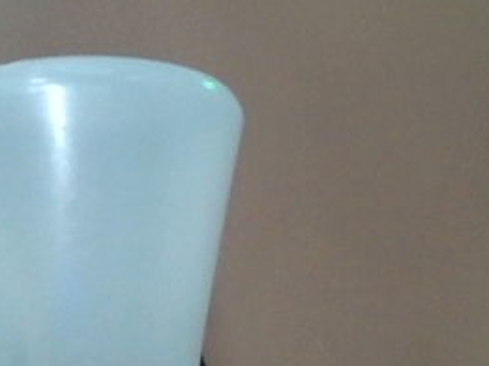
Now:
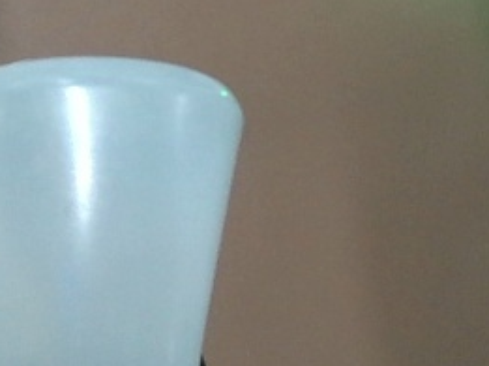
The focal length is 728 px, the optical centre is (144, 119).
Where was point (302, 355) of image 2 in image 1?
[397, 345]
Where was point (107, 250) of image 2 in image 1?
moved
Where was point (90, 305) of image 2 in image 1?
moved
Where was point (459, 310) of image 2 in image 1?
out of view
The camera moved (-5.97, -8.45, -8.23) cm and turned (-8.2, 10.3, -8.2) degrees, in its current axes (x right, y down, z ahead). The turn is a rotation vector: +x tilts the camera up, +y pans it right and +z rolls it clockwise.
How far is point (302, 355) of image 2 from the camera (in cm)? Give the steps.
In image 1: (397, 345)
Lens distortion: small
With the camera's turn undone = (397, 345) rotated by (8.2, -10.3, 8.2) degrees = (227, 250)
Shift in y = 250 - 355 = -105 px
Pixels from centre = 250 - 119 = 131 px
Depth = (focal length * move down - pixels from centre * move ahead) / shift = (728 * (-8.45) - 131 * (-8.23)) / (-105) = (-6151.6 - (-1078.13)) / (-105) = -5073.47 / (-105) = 48.3 cm
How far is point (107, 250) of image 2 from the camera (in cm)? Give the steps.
In image 1: it moved, so can't triangulate
Depth by eye: about 13.0 cm
